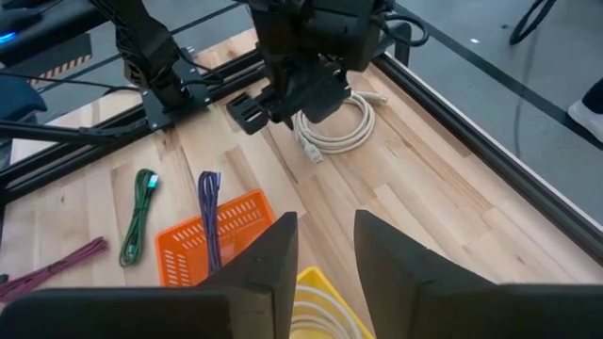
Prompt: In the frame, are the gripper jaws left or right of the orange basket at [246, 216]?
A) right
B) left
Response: A

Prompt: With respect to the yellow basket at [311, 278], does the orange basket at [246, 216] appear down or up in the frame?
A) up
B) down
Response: A

